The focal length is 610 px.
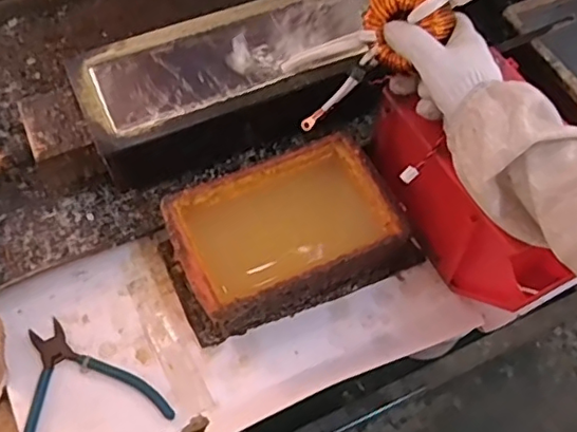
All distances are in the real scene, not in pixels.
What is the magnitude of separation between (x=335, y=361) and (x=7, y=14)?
0.597 meters

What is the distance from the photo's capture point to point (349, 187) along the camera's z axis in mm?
586

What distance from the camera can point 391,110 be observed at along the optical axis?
0.573 metres

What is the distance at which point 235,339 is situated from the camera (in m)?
0.561

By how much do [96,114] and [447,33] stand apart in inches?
13.28

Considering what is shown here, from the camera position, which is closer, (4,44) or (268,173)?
(268,173)

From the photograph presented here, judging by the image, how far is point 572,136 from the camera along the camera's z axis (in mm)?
434

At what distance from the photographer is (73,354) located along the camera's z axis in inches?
21.46

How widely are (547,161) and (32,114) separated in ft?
1.573

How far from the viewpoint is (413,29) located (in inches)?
20.66

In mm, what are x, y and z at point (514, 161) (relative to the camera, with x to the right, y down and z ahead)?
(172, -42, 456)

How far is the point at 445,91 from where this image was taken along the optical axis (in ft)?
1.640

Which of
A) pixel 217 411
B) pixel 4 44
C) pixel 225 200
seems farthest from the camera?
pixel 4 44

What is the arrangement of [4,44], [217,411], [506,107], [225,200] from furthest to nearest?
[4,44], [225,200], [217,411], [506,107]

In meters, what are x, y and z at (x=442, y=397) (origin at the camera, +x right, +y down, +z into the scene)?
(0.320, 0.376, 1.252)

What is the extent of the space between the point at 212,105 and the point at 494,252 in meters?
0.302

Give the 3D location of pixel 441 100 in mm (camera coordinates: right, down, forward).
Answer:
(130, -98, 509)

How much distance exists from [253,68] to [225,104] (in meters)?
0.055

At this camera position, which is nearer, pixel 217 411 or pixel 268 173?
pixel 217 411

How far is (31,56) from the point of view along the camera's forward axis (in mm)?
745

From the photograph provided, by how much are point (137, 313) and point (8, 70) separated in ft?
1.195

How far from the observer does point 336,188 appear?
23.15 inches
